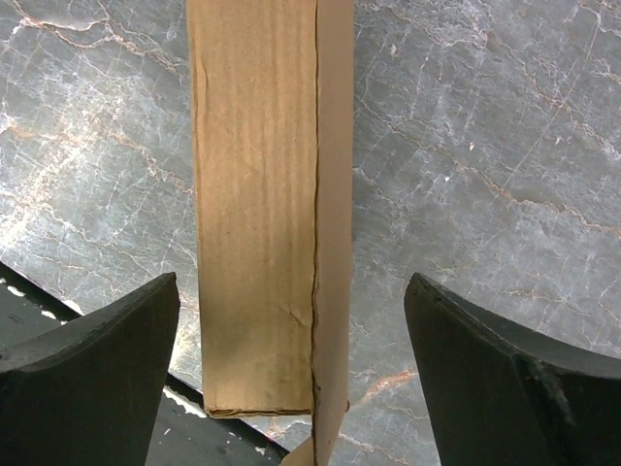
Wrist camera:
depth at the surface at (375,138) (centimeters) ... 24.2
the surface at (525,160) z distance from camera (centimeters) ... 26.1
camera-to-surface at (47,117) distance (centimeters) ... 20.9
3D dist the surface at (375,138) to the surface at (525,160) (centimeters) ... 9.7
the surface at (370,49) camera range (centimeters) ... 23.3
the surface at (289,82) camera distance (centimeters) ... 13.5
